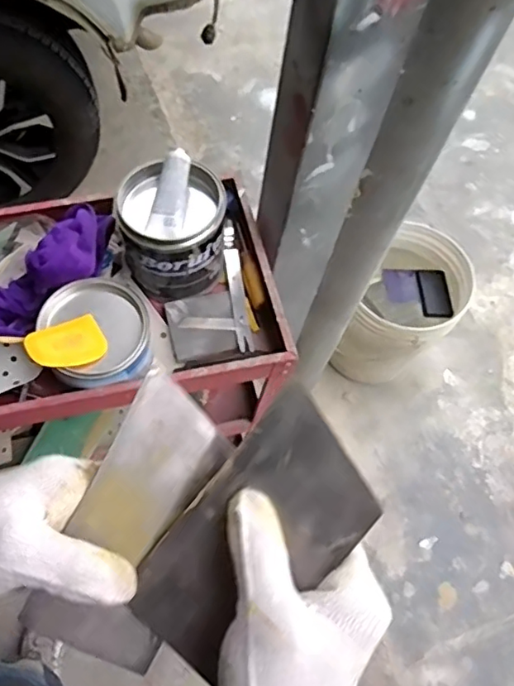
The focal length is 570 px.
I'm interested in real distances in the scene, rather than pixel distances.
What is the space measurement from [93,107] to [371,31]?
1.105 metres

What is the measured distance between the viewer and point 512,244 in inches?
73.34

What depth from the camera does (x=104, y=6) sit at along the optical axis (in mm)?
1283

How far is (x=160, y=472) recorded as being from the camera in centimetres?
29.6

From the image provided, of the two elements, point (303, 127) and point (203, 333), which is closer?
point (303, 127)

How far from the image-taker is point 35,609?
0.906 feet

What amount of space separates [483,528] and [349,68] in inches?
47.97

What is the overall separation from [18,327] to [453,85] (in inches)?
24.69

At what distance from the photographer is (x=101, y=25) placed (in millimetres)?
1321

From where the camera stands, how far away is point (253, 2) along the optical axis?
221.3cm

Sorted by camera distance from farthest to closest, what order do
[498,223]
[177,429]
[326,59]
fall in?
[498,223]
[326,59]
[177,429]

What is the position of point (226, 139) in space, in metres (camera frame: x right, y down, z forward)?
(-0.112, -0.698, 1.977)

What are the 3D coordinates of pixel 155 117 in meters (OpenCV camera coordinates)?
(-0.360, -0.784, 1.981)

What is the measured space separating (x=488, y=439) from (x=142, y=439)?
1461mm

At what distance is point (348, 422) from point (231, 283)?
789 mm

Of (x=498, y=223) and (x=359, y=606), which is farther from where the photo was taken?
(x=498, y=223)

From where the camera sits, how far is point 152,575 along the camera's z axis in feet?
0.944

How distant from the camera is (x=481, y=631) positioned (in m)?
1.379

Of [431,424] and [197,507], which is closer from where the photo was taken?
[197,507]

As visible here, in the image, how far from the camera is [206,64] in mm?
2181

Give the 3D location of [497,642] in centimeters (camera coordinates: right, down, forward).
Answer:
(54.2, 68.6, 137.1)

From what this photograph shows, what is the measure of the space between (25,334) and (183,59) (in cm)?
177.0

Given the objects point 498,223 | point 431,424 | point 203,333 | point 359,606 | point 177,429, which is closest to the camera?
point 359,606
